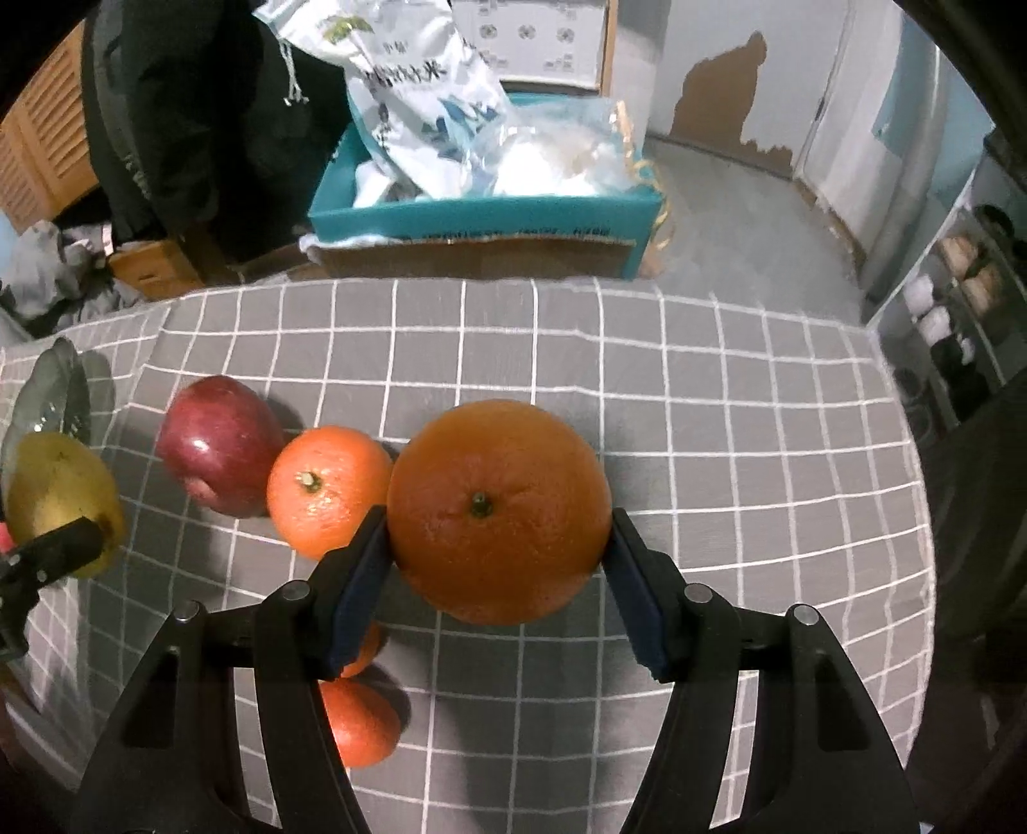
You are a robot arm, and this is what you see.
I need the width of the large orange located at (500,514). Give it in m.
0.059
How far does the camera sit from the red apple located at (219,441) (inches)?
5.7
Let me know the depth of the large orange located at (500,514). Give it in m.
0.088
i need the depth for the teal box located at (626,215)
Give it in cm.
33.4
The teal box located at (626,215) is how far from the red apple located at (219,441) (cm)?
37.3
